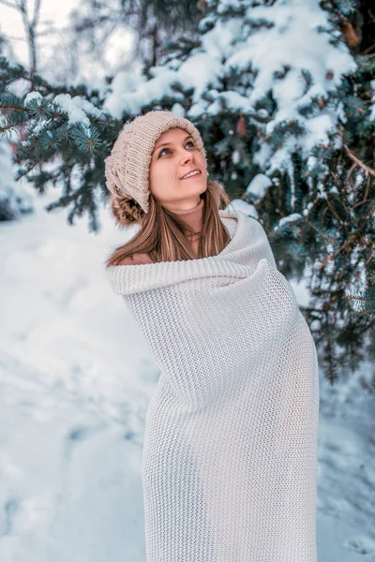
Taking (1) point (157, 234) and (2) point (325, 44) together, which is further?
(2) point (325, 44)

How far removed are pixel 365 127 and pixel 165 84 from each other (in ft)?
2.50

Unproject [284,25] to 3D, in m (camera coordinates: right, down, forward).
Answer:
(0.38, -0.99, 1.92)

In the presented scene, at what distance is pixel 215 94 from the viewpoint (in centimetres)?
180

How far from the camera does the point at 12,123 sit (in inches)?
55.7

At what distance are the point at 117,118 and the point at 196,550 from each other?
136 centimetres

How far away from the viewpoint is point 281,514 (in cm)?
132

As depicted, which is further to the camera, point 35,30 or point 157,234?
point 35,30

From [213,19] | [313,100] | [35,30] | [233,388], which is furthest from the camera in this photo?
[35,30]

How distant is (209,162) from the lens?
6.84 feet

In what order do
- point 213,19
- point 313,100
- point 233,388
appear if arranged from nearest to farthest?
point 233,388 < point 313,100 < point 213,19

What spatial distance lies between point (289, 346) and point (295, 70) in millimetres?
1049

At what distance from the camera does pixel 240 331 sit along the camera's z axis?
47.9 inches

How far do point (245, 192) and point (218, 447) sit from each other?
40.6 inches

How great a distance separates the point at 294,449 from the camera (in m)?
1.30

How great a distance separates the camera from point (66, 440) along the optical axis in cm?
242

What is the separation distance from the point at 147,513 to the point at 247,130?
1.33m

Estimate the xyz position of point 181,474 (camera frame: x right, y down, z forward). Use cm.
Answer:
(-2, 50, 128)

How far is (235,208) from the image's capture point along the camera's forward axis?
189cm

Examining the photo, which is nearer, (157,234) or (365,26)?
(157,234)

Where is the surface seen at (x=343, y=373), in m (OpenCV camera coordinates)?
(0.81, 0.48, 2.56)

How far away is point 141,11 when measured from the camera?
261 centimetres

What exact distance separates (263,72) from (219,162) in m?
0.44
